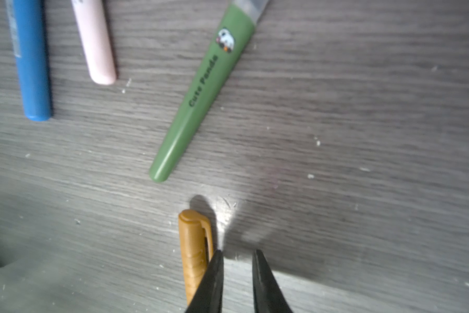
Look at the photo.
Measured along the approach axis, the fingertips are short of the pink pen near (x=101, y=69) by 0.029 m.
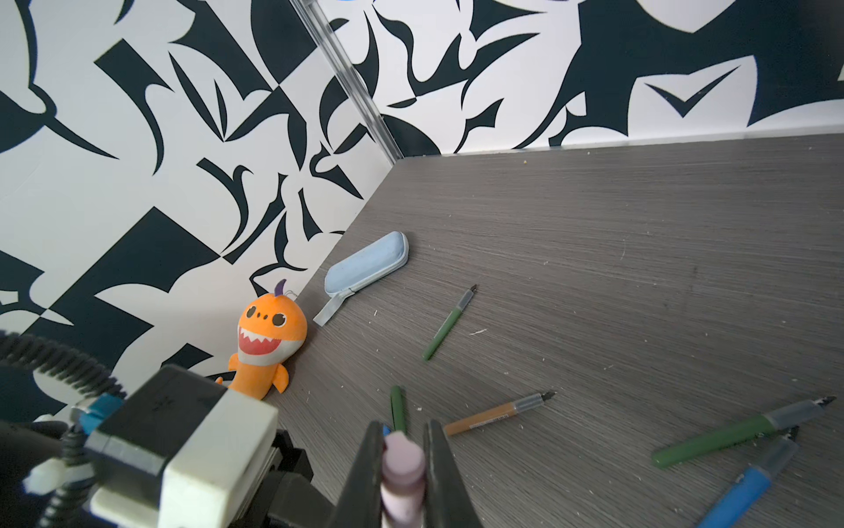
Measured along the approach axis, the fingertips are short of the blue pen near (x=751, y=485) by 0.060 m.
